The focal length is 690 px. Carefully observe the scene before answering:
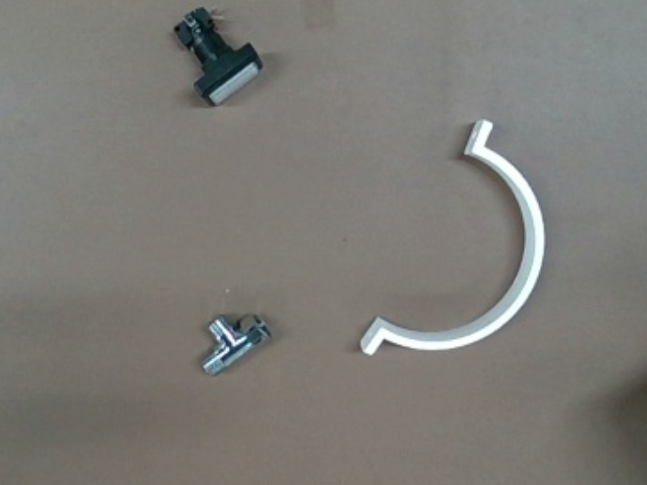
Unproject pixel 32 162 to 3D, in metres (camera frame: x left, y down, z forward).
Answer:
(0.227, -0.063, 0.526)

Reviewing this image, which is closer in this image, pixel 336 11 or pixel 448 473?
pixel 336 11

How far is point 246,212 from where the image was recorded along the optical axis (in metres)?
0.538

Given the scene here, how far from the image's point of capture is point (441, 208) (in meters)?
0.545

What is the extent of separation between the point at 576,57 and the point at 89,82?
1.200ft

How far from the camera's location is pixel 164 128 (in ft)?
1.734

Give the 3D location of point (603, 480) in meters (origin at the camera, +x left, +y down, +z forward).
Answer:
(-0.231, 0.198, 0.575)

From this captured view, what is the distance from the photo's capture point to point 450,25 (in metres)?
0.531

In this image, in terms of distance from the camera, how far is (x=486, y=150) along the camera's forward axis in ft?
1.720

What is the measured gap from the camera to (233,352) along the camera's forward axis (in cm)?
53.3

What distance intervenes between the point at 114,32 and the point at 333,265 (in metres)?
0.243

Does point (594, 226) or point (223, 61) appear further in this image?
point (594, 226)

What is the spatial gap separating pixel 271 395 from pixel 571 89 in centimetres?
32.9

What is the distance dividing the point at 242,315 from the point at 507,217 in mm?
220

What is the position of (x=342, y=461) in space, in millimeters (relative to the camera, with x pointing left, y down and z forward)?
(-15, 182, 563)

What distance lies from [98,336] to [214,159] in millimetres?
171

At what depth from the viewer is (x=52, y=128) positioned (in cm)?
52.4

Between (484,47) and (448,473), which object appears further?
(448,473)

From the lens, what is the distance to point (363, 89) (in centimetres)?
53.3

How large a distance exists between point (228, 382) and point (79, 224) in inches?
6.86

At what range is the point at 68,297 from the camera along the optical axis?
1.766 ft
